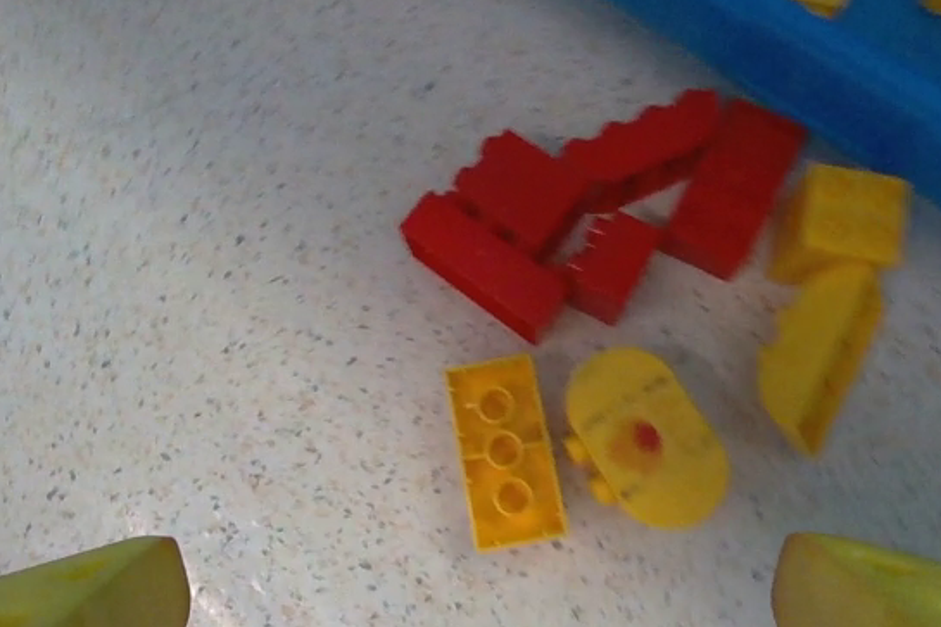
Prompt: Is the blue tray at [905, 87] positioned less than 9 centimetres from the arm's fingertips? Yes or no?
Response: No.

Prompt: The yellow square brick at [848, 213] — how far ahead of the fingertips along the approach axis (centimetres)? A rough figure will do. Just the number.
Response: 15

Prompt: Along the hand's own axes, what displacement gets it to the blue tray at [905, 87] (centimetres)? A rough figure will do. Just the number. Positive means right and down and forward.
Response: [14, -4, 16]

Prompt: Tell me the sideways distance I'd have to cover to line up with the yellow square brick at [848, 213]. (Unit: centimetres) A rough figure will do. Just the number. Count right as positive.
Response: 13

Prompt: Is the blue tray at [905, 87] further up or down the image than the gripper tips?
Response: Up.

